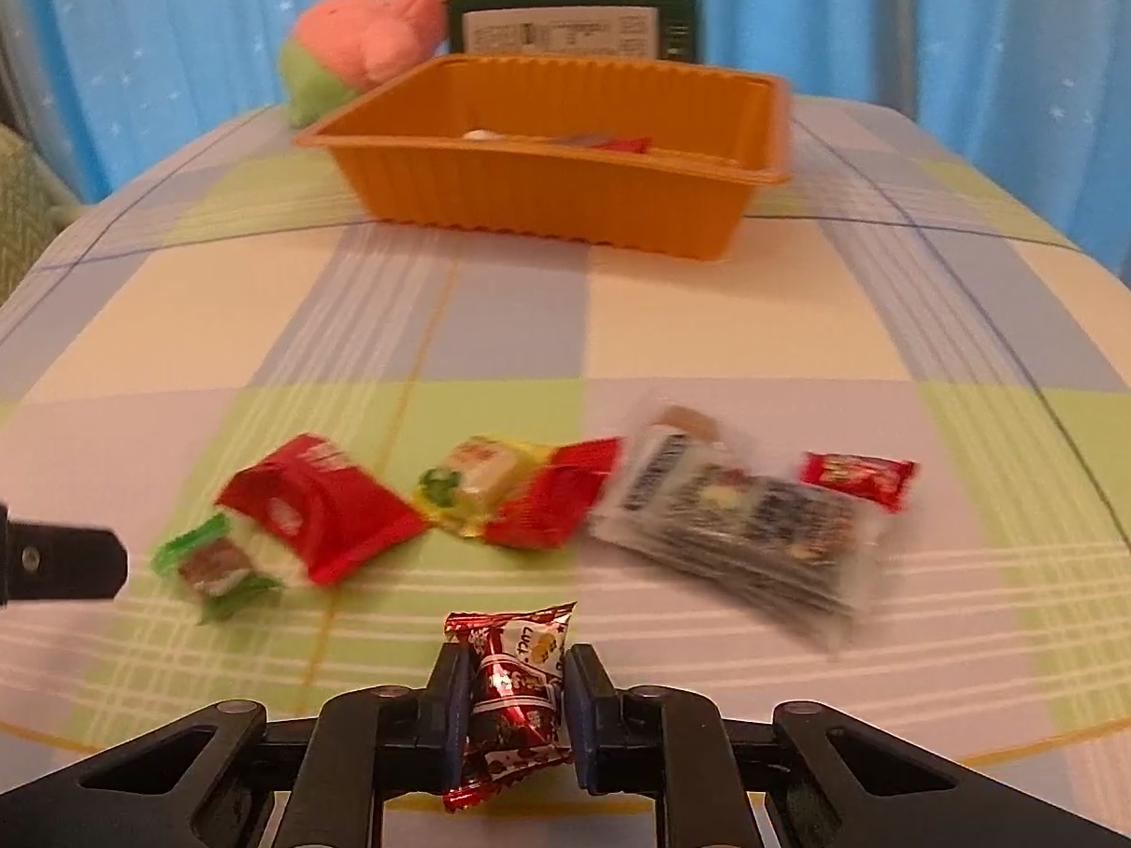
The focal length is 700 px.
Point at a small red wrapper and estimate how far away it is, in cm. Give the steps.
Position in the image: (307, 494)
Endpoints: (291, 548), (358, 467)
Span in the image = √((358 - 291)² + (548 - 467)²) = 105 px
Real span ≈ 3.4 cm
Depth = focal length · real span / span in the image = 700 · 3.4 / 105 = 22.7 cm
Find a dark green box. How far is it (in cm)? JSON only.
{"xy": [562, 18], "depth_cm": 45.9}
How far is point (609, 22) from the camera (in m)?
0.459
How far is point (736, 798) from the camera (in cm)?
6.7
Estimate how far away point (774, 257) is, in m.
0.354
